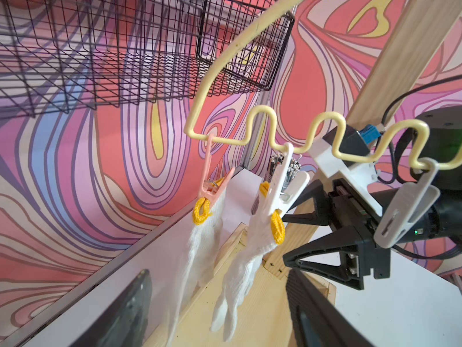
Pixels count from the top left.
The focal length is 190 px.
(1) For alignment with the white clip near [408, 212], is a left correction of the hand required? Yes or no?
Solution: No.
(2) What's the along-axis gap between the gripper tips and the white clip near [408, 212]? Give it in m. Leave out the unit.
Solution: 0.083
